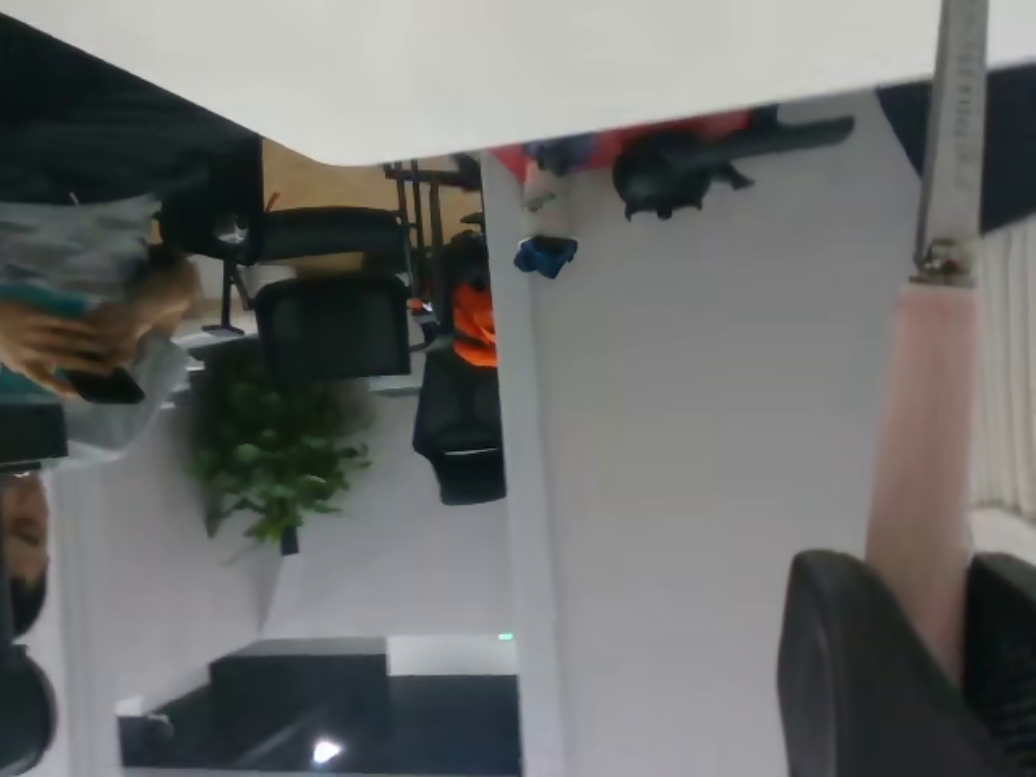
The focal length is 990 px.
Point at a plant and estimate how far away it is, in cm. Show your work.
Pixel: (271, 457)
Edge pixels: (196, 440), (366, 451)
Apparent size = sqrt((366 - 196)^2 + (451 - 440)^2) = 170 px
Physical size ≈ 74.0 cm
Distance = focal length * physical size / apparent size = 990 * 74.0 / 170 = 430.9 cm
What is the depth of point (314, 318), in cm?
262.3
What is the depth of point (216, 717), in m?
4.09
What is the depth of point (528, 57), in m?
0.47
